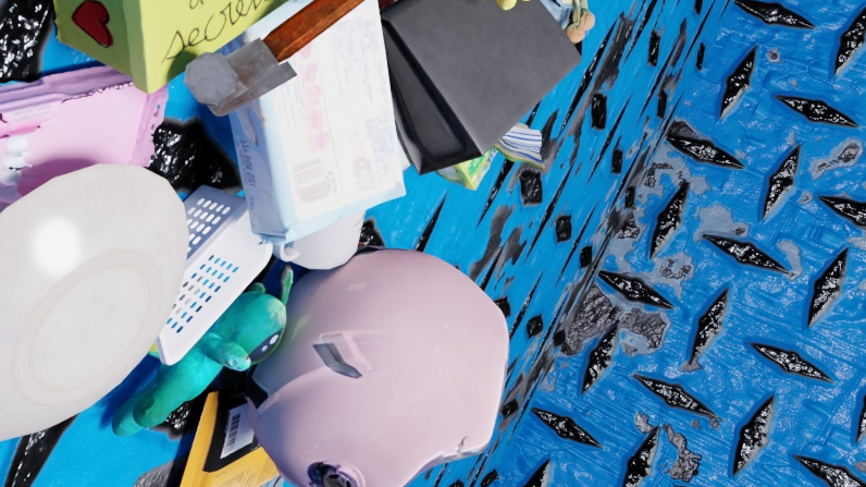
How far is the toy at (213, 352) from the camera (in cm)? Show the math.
Endpoints: (117, 435), (293, 271)
Real span ≈ 19.3 cm
Apparent span = √((293 − 117)² + (435 − 271)²) = 241 px
Focal length ≈ 1000 px
Depth = focal length × real span ÷ apparent span = 1000 × 19.3 ÷ 241 = 80.1 cm
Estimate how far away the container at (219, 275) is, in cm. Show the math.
Endpoints: (209, 186), (170, 364)
Real span ≈ 13.5 cm
Apparent span = √((209 − 170)² + (364 − 186)²) = 182 px
Depth = focal length × real span ÷ apparent span = 1000 × 13.5 ÷ 182 = 74.2 cm
